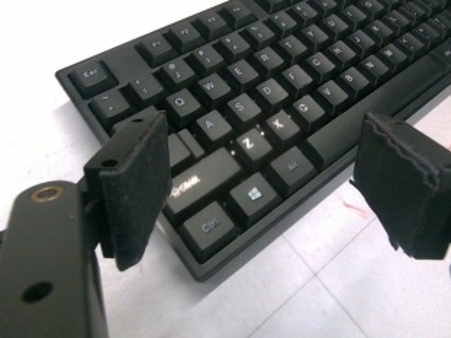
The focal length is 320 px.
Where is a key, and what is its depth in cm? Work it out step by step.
Position in the image: (206, 180)
Opposite edges: (187, 170), (209, 200)
Apparent span = sqrt((209 - 187)^2 + (200 - 170)^2) = 37 px
Real span: about 1.7 cm
Distance = focal length * real span / apparent span = 320 * 1.7 / 37 = 14.7 cm
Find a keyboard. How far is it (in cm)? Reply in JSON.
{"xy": [264, 73], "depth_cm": 17.3}
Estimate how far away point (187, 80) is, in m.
0.163
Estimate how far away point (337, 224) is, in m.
0.156
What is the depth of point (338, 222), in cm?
15.6
